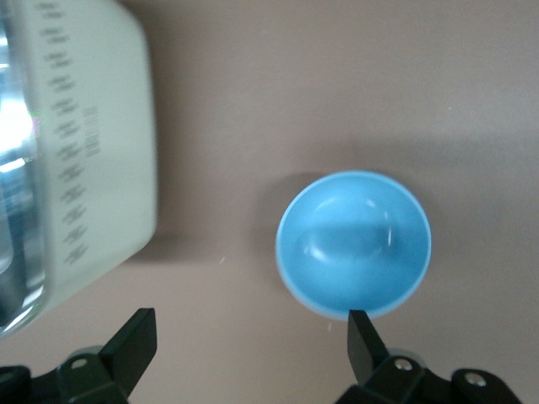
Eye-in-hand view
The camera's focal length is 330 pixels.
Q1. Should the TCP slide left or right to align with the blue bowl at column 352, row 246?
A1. Right

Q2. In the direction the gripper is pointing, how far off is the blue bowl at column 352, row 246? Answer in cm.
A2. 16.2 cm

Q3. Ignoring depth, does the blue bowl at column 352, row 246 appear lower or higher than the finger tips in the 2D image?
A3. Higher

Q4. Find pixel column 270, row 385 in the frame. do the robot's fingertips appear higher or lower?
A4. Higher

